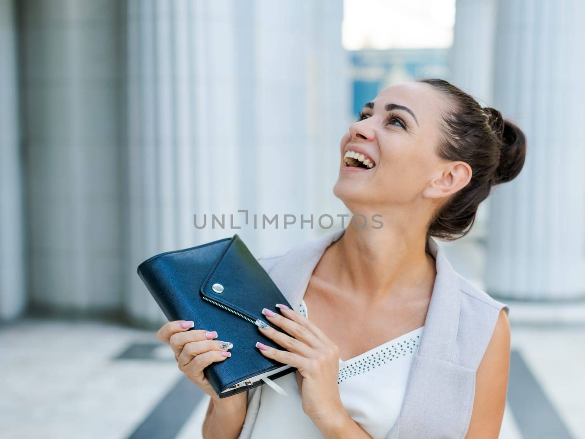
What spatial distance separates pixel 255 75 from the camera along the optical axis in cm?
551

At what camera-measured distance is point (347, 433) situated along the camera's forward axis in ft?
4.38

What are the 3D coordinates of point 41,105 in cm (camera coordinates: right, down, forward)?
(-245, -111, 597)

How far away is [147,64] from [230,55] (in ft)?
2.40

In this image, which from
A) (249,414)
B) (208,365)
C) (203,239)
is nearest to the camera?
(208,365)

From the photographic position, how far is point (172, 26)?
532cm

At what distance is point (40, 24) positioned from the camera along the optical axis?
589 cm

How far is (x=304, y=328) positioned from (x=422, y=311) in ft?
1.23

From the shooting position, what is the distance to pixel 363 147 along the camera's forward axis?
58.5 inches

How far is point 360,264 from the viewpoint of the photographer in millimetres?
1613

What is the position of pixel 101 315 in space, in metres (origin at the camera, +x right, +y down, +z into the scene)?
(-1.90, 0.96, 6.11)

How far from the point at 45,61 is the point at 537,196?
5045 mm

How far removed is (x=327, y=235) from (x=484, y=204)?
10879mm

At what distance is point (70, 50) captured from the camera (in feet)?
19.3

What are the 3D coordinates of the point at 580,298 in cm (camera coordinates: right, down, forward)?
(299, 82, 640)

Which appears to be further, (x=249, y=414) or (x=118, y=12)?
(x=118, y=12)

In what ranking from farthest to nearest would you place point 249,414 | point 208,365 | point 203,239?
point 203,239 > point 249,414 > point 208,365

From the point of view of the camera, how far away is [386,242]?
1.58m

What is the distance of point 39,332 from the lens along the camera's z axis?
18.3 ft

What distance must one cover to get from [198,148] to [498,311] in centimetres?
424

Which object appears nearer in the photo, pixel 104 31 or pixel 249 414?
pixel 249 414

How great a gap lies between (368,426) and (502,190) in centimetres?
533

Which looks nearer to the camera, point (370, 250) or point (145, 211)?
point (370, 250)
